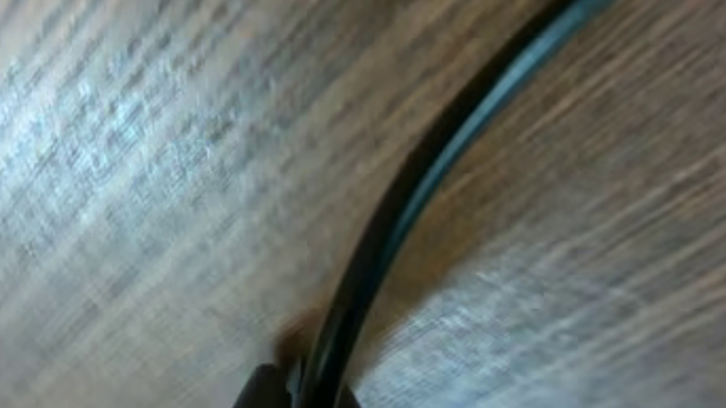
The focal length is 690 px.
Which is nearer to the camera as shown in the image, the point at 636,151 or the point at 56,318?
the point at 636,151

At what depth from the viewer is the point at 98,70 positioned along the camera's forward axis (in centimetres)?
7.7

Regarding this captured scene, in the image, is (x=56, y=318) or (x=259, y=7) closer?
(x=259, y=7)

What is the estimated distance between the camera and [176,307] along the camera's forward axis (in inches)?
3.72

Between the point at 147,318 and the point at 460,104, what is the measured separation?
0.054m

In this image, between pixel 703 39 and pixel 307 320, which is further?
pixel 307 320

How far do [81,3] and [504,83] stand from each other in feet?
0.155

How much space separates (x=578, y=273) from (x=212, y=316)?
48 mm

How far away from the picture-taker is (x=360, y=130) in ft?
0.255

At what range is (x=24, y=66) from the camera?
0.078 meters

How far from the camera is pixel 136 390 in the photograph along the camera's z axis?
0.104 m

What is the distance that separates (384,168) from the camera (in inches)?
3.14

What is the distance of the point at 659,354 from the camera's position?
0.293 feet

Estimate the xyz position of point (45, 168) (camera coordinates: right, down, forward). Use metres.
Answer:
(-0.041, -0.005, 0.085)

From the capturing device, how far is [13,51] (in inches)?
3.02

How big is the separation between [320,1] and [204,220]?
3.2cm

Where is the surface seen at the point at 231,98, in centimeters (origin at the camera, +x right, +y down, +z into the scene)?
(-1.5, -1.2, 7.7)

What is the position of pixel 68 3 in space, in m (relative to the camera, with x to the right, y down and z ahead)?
(-0.033, -0.023, 0.073)

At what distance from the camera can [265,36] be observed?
73 millimetres

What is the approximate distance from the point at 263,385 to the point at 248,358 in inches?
0.52

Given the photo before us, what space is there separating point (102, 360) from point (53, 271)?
1.7 centimetres
